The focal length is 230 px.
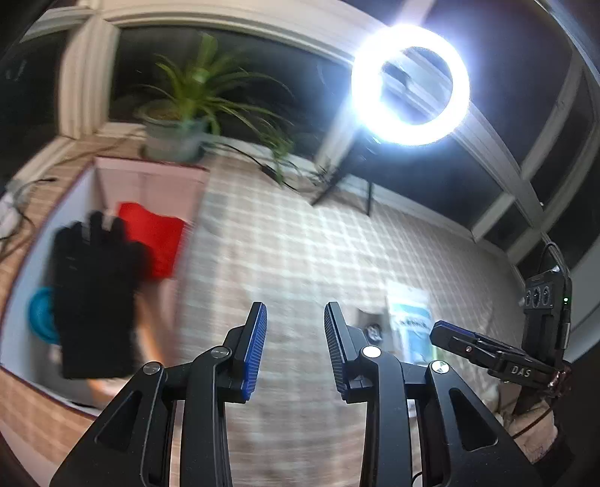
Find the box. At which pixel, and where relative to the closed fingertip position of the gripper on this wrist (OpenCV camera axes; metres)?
[150,176], offset (-0.207, -0.139, 0.141)

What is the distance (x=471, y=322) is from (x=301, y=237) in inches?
20.13

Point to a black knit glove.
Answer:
(94, 292)

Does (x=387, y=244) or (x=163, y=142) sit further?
(x=387, y=244)

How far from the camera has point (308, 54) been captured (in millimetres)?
390

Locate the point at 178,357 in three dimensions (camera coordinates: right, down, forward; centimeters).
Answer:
(-13.0, 12.1, 21.2)

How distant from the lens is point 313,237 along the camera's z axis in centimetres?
43.7

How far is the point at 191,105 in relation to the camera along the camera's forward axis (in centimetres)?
29.1

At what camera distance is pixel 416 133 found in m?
0.398

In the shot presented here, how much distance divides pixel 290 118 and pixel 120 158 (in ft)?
1.374

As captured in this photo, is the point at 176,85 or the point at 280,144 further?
the point at 280,144

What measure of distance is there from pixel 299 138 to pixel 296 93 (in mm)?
124

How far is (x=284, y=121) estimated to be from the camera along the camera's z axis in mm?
474

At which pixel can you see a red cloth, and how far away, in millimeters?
(154,236), 252 millimeters

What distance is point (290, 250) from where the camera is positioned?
39.1 cm

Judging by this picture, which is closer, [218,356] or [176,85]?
[218,356]

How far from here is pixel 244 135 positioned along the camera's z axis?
1.799 feet

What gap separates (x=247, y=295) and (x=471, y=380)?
0.505m

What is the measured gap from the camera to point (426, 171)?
669 mm

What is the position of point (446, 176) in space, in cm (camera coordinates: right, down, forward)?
(55.3, -26.6, 68.7)
